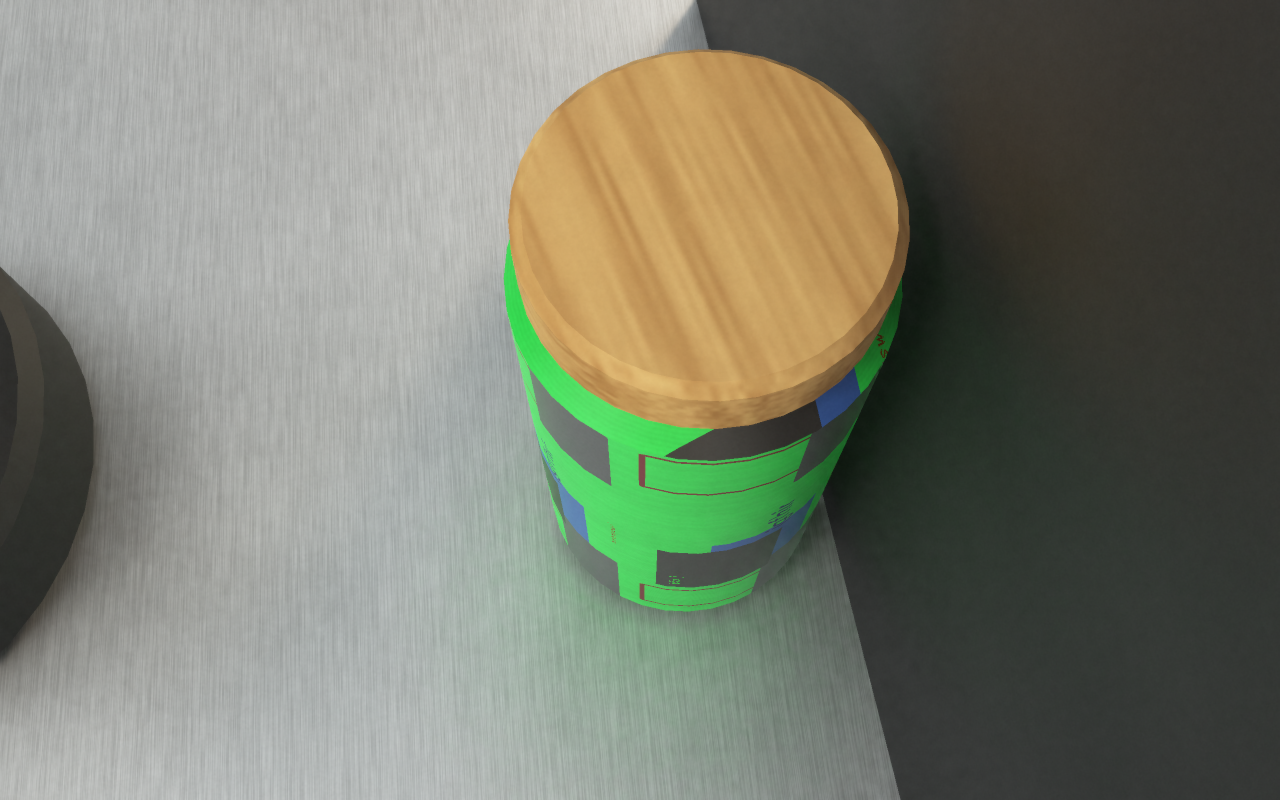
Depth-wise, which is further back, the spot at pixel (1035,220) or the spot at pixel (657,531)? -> the spot at pixel (657,531)
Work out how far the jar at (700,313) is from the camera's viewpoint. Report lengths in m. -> approximately 0.169 metres
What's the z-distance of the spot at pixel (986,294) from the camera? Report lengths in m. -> approximately 0.167 metres
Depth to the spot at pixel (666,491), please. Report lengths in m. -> approximately 0.198 metres
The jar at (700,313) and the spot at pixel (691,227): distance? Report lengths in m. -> approximately 0.014 metres
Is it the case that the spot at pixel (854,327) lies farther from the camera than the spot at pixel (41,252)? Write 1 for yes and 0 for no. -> 0
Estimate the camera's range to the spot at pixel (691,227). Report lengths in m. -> approximately 0.173 metres
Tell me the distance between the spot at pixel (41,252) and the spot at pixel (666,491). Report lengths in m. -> approximately 0.215 metres
